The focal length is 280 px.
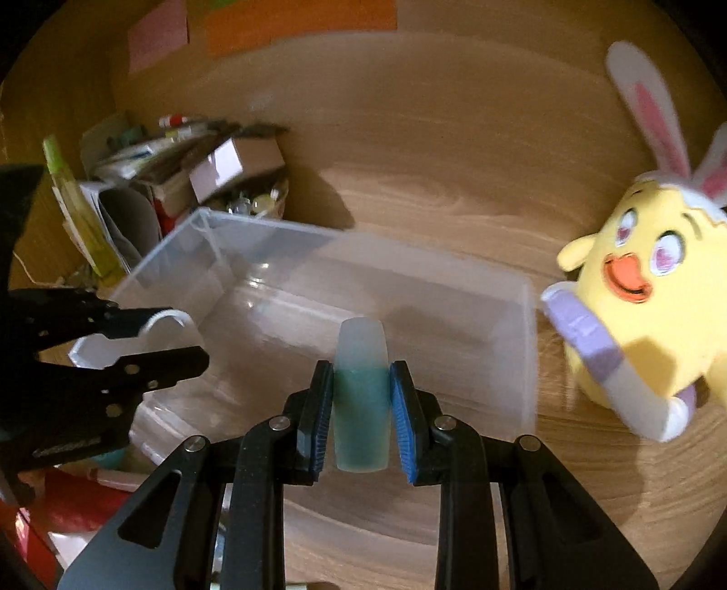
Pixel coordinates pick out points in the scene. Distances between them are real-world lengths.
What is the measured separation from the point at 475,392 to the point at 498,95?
228 mm

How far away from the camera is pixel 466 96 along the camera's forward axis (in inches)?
6.57

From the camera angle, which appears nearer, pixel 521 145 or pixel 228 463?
pixel 228 463

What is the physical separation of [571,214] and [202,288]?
0.344 m

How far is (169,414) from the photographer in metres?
0.166

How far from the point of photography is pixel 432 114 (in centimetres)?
19.0

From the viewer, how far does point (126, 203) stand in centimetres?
19.3

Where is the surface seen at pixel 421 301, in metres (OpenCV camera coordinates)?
(0.043, 0.000, 0.189)

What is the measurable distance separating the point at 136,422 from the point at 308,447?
192 millimetres

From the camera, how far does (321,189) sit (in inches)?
11.10

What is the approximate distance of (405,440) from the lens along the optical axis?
3.16 inches

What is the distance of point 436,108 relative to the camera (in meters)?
0.184

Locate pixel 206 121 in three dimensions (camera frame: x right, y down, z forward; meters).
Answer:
(-0.177, -0.209, 0.240)

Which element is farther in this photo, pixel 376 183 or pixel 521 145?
pixel 376 183

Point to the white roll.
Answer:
(104,352)

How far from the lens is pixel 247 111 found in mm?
234

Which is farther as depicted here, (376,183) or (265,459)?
(376,183)

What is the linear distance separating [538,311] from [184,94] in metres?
0.468
